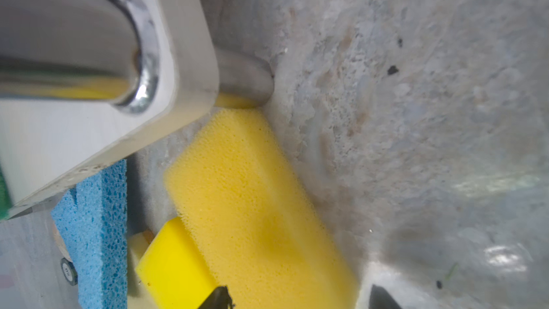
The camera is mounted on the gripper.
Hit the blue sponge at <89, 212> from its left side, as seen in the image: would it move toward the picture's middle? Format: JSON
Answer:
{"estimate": "yes"}
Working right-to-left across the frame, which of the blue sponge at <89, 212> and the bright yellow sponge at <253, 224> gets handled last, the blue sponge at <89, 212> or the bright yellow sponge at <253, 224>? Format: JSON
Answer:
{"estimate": "the blue sponge"}
